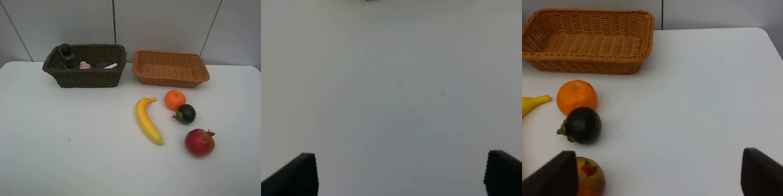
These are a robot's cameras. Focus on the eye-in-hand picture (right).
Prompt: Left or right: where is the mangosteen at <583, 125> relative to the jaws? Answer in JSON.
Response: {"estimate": "left"}

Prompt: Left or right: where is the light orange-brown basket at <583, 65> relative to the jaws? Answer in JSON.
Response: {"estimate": "left"}

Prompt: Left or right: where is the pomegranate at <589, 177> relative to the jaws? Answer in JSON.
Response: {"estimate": "left"}

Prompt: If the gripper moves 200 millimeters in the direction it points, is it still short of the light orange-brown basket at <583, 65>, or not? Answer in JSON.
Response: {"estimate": true}

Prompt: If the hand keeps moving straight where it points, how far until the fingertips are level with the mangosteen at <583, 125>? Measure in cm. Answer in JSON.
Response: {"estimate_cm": 25.0}

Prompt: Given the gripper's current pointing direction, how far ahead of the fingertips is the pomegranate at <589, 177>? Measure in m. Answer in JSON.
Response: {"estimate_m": 0.159}

